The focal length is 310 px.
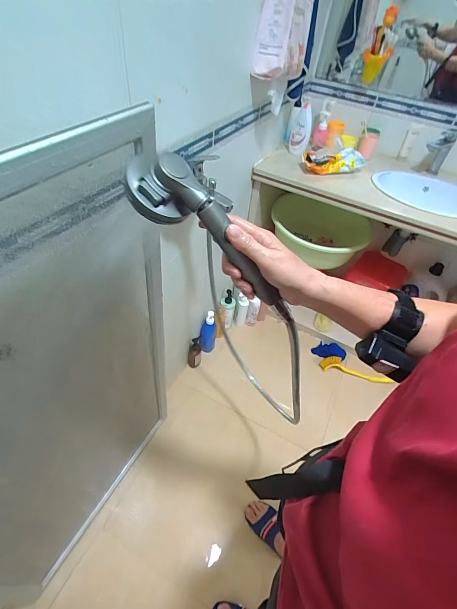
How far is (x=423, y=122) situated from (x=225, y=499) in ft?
5.528

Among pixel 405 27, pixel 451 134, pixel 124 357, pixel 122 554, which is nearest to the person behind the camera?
pixel 124 357

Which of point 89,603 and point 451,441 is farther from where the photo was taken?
point 89,603

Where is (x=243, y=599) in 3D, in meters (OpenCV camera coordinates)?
(0.047, 0.901, 0.950)

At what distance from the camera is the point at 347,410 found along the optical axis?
1667 mm

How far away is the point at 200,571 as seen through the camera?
0.994 meters

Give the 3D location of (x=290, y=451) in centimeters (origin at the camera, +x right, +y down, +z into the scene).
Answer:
(24.8, 58.8, 124.4)

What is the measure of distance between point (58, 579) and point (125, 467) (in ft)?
1.079

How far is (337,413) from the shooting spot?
1.669 metres

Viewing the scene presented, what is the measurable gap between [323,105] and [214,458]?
1.558 meters

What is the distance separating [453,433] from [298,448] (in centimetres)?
116.2

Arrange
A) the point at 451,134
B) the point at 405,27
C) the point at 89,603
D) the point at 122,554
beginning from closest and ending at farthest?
1. the point at 89,603
2. the point at 122,554
3. the point at 451,134
4. the point at 405,27

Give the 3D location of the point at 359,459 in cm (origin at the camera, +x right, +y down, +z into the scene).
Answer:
(11.6, 13.8, 27.7)

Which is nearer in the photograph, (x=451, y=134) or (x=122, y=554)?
(x=122, y=554)

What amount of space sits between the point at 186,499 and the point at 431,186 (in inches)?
61.74

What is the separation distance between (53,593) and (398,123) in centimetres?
205.6

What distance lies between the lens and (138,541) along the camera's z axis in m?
1.021

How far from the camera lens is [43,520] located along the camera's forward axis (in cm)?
77.1

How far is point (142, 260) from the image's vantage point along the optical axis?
62.2 cm

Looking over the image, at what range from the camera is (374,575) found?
191 millimetres

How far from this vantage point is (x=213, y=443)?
1236mm

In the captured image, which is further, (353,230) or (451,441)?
(353,230)

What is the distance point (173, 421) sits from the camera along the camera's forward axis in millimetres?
1242
